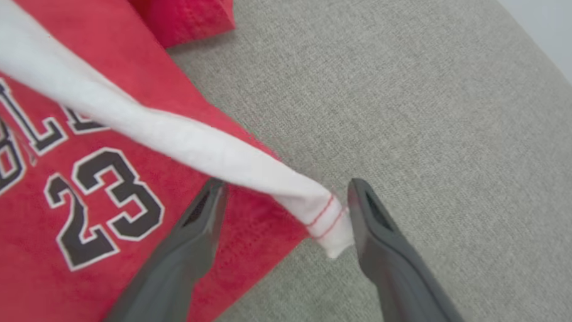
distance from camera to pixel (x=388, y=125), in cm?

around 15.5 centimeters

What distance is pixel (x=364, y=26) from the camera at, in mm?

around 169 millimeters

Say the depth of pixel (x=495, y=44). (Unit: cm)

around 21.0 centimeters

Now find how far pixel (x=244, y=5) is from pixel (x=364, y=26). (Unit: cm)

around 6.8 centimeters

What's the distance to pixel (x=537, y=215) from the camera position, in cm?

around 17.4 centimeters

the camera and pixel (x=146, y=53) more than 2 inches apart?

yes

